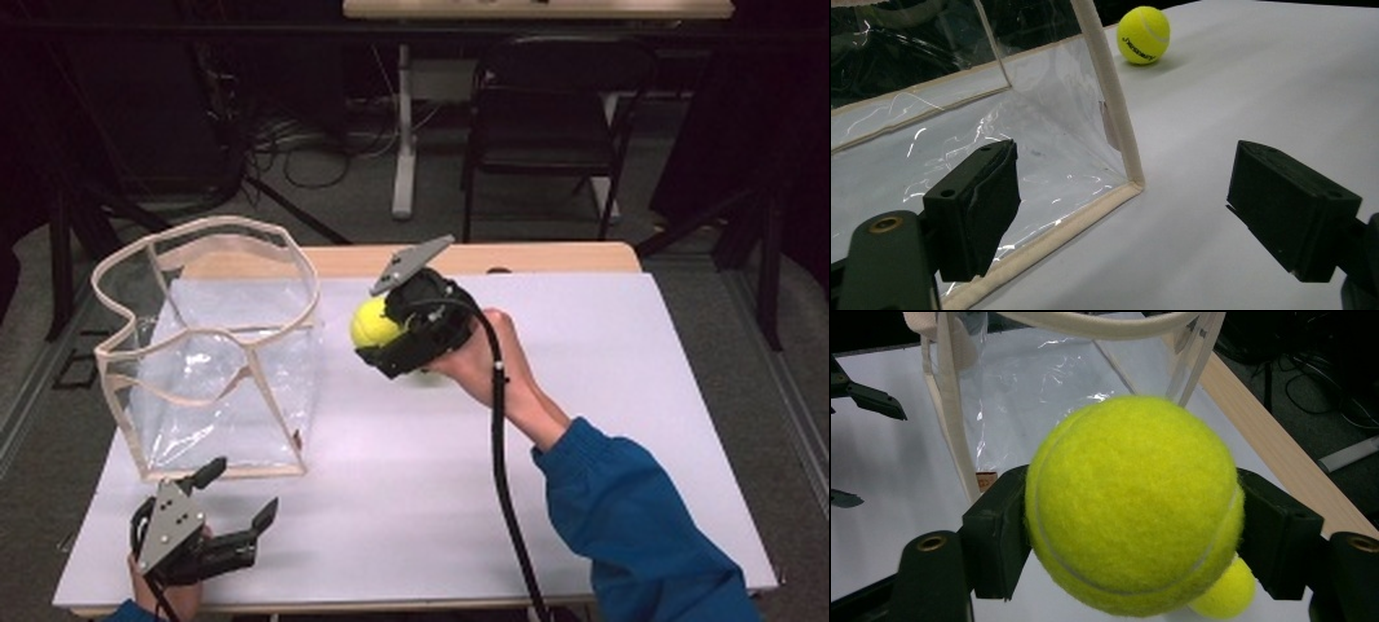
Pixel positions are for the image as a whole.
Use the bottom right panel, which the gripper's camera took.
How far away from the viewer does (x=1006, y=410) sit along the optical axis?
0.350 metres

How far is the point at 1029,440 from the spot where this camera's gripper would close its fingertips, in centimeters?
24.4

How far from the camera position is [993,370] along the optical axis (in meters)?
0.379

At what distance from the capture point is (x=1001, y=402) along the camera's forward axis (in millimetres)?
355

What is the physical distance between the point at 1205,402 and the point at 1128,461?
0.376 meters

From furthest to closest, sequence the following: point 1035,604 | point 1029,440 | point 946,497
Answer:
point 1029,440 > point 946,497 > point 1035,604

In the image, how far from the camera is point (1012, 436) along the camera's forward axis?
33.3 centimetres

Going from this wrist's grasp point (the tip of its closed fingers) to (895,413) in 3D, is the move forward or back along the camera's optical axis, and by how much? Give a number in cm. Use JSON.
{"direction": "forward", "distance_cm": 12.4}

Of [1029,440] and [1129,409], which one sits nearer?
[1129,409]

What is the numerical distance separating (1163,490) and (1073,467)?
2.3 cm

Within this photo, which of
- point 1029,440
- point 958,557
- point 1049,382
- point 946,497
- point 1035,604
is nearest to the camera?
point 958,557

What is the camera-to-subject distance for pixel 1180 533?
0.066m

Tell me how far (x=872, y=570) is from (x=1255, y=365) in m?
1.748

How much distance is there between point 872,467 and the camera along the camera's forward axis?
29.1 centimetres

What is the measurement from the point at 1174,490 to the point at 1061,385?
34.7cm

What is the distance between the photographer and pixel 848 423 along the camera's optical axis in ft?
1.019

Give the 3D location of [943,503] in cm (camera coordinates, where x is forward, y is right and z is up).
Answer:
(28.3, -16.2, -3.8)

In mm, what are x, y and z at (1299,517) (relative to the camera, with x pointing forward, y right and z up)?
(67, 47, -12)

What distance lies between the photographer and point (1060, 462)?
7.3 centimetres

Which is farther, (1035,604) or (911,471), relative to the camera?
(911,471)

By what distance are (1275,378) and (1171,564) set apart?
68.34 inches

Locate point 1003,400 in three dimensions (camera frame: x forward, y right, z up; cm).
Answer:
(35.7, -12.9, 8.4)

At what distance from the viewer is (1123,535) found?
65mm

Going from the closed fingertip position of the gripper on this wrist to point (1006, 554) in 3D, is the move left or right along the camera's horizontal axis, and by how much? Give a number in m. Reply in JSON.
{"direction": "left", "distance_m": 0.033}

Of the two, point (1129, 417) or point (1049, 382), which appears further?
point (1049, 382)

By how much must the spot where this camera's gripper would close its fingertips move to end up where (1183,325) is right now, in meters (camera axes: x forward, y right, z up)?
(0.032, 0.032, 0.079)

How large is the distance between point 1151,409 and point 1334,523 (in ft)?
1.332
